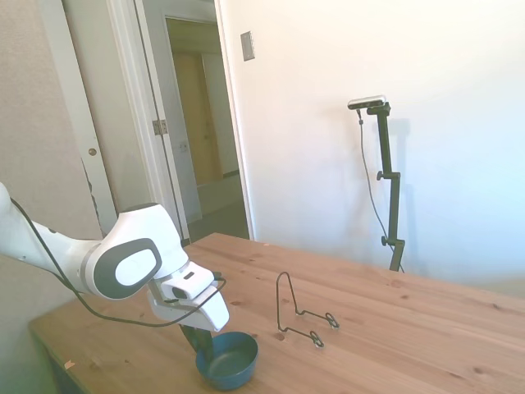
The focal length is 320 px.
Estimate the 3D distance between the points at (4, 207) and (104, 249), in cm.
14.7
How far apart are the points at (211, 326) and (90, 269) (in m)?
0.23
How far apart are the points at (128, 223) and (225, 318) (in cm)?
24.1
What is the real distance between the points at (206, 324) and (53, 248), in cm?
29.1
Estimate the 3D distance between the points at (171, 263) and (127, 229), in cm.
10.1
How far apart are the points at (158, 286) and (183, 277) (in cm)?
4.7
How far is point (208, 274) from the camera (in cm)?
59.4
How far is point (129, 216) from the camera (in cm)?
55.5
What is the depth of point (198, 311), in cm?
59.2
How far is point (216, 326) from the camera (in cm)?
57.5
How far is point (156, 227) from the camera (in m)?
0.57
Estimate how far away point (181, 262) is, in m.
0.60
